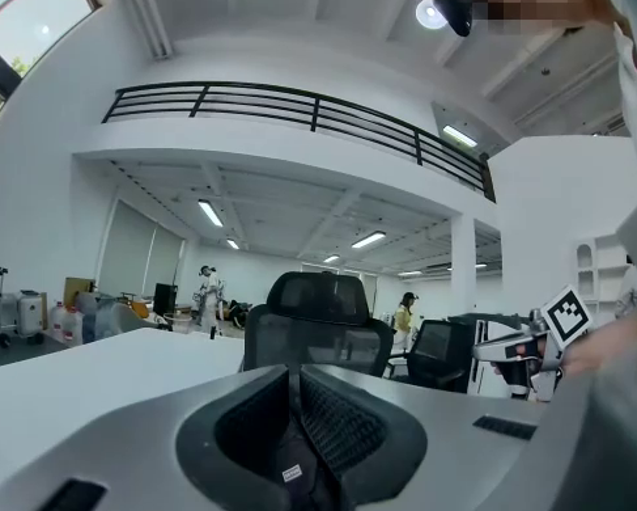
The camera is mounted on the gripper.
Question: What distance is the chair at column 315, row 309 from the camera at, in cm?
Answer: 69 centimeters.

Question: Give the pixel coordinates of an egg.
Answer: No egg in view.

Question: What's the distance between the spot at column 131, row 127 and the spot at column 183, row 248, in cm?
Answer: 381 centimeters.

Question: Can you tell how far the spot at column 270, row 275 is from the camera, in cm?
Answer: 526 centimeters.

